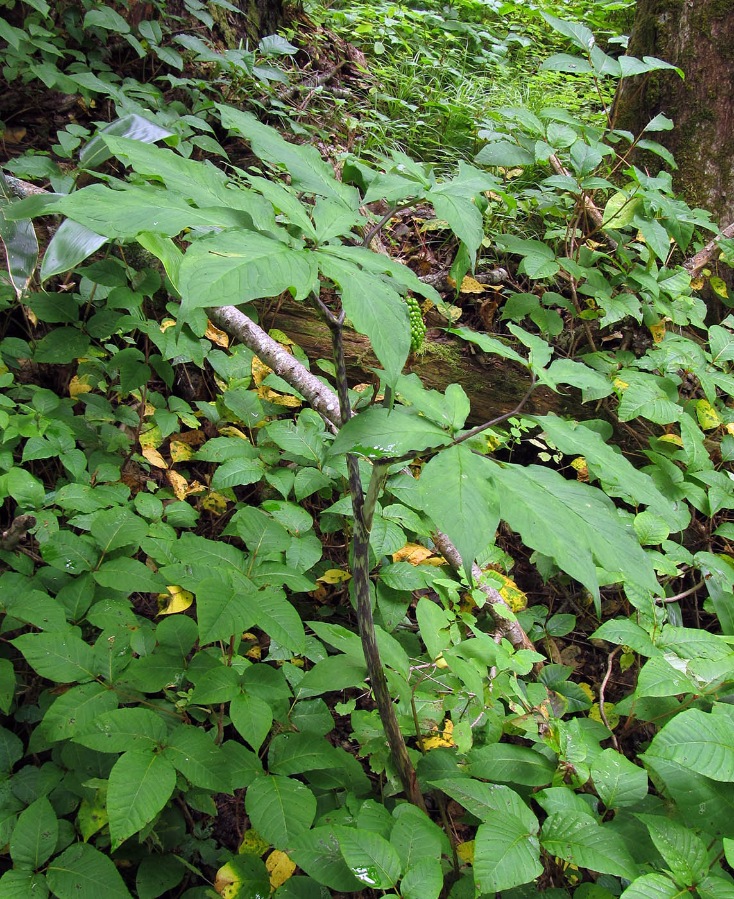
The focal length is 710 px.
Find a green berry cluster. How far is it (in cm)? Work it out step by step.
Pixel: (415, 323)
Edge pixels: (412, 296), (418, 349)
Span in the image = √((418 - 412)² + (349 - 296)²) = 53 px
Real span ≈ 6.5 cm
Distance from the camera = focal length · real span / span in the image = 710 · 6.5 / 53 = 87.1 cm
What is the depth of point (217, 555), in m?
1.141
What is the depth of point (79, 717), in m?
0.997
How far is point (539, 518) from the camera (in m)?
0.705
